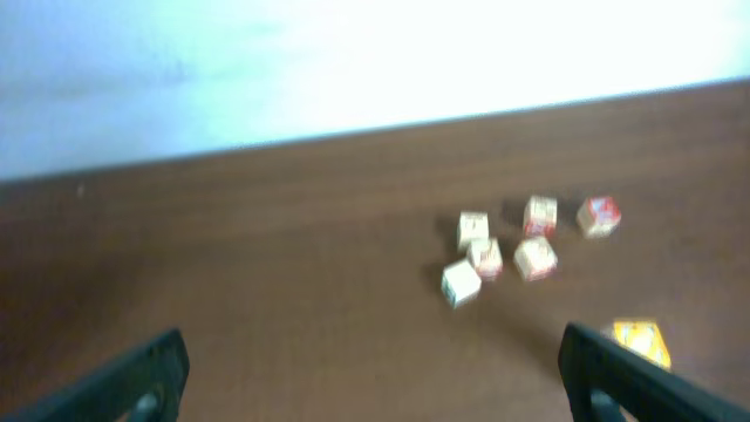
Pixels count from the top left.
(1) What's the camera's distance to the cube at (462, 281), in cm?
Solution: 38.8 centimeters.
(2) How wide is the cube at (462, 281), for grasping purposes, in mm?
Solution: I'd estimate 38 millimeters.
